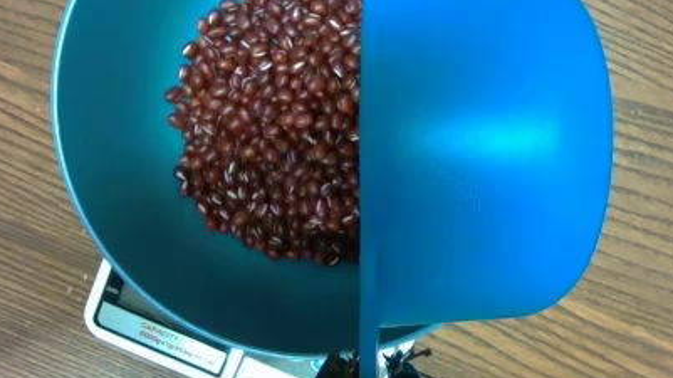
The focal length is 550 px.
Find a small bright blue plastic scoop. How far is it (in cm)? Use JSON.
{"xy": [485, 93], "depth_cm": 9.2}
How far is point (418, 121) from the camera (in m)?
0.091
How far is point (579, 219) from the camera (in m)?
0.095
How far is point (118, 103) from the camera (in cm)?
20.0
